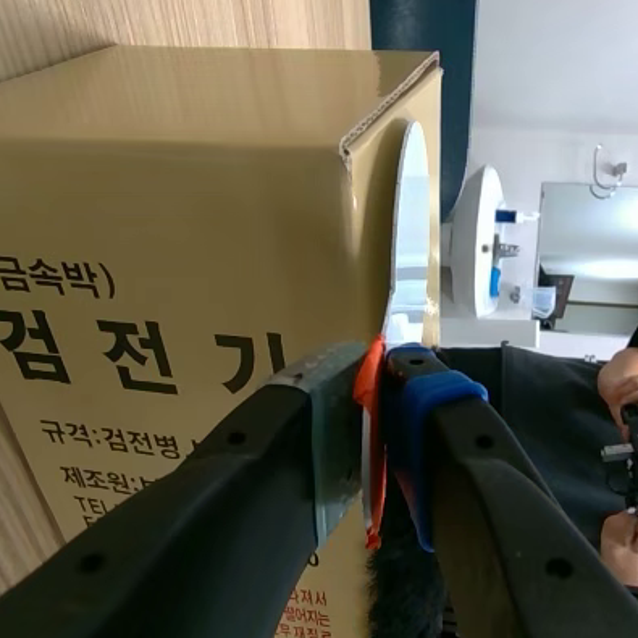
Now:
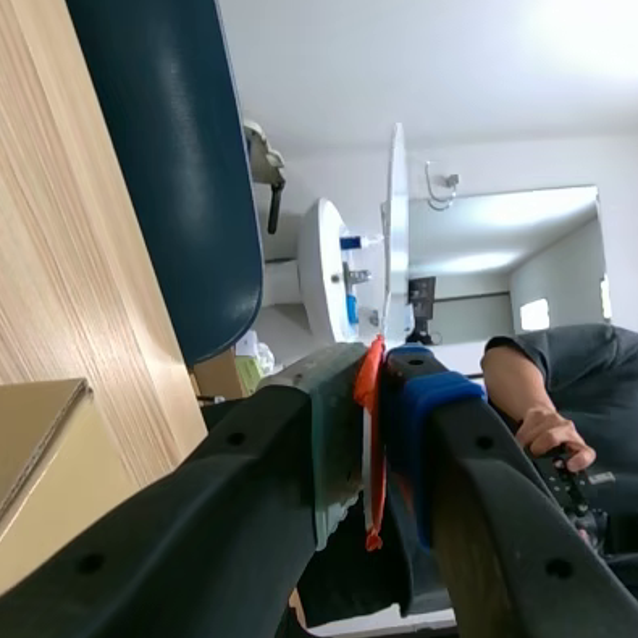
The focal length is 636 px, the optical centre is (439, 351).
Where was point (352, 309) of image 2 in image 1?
[495, 282]
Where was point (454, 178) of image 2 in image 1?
[622, 167]
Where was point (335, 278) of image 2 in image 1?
[485, 248]
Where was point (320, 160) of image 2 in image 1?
[491, 131]
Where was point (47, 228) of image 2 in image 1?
[320, 46]
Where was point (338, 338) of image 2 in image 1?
[477, 308]
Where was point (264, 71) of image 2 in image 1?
hidden
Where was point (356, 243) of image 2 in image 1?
[511, 217]
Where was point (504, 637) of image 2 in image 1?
on the gripper
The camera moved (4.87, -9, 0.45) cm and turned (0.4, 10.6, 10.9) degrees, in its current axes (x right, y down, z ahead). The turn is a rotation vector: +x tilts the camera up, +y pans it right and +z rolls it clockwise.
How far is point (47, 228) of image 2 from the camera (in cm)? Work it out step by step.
Same point in image 1: (320, 46)
Lens distortion: small
With the camera's turn undone = (320, 46) rotated by (-0.4, -10.6, -10.9) degrees = (134, 74)
Parallax in y = 74 - 228 = -154 px
Pixels from centre = 74 - 351 = -277 px
Depth = (focal length * move down - pixels from centre * move ahead) / parallax = (636 * (-9) - (-277) * 0.45) / (-154) = (-5724 - (-124.65)) / (-154) = -5599.35 / (-154) = 36.4 cm
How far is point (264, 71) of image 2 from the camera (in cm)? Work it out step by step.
Same point in image 1: hidden, so can't triangulate
Estimated depth: about 196.3 cm
